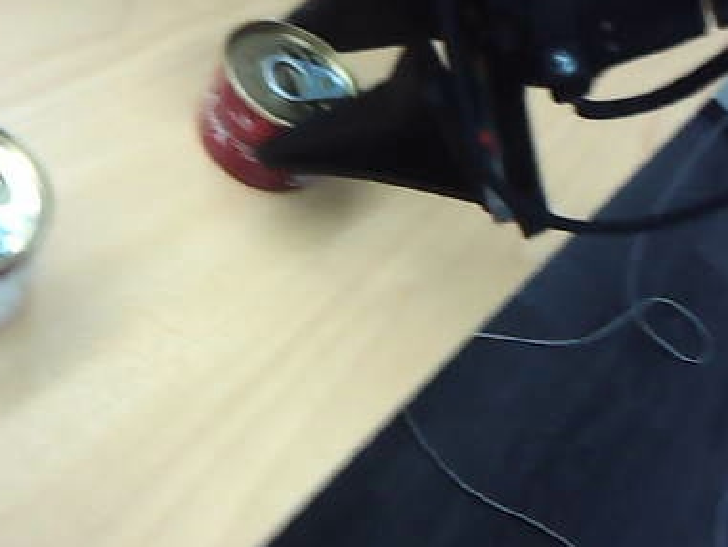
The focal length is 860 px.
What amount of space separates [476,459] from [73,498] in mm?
1026

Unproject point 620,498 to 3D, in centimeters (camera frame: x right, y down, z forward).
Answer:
(38.6, 33.9, 129.6)

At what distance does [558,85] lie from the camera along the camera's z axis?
0.279 m

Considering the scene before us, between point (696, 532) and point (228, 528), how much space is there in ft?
4.091

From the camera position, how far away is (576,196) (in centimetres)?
43.4

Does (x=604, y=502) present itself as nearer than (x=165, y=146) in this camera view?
No

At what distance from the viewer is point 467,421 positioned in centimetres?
125.1

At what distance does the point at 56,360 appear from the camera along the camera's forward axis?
0.263m

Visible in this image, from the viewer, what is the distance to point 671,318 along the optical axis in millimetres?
1603

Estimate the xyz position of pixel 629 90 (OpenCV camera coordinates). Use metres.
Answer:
(0.159, -0.109, 0.518)

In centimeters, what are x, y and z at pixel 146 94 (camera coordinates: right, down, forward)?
(-8.4, -6.9, 34.1)

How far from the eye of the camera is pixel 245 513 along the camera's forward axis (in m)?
0.262

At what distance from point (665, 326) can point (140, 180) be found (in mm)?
1422

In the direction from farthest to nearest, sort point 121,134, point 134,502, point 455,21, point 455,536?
point 455,536 > point 121,134 > point 455,21 > point 134,502

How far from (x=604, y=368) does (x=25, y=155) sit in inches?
51.44

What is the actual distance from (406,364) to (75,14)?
189 mm

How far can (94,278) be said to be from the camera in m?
0.285

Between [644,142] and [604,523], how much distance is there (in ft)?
2.956

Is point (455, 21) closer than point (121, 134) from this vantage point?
Yes

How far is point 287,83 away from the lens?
1.057ft

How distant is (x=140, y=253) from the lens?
298 mm

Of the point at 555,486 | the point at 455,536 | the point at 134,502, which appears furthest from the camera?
the point at 555,486

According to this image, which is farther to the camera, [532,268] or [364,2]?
[532,268]
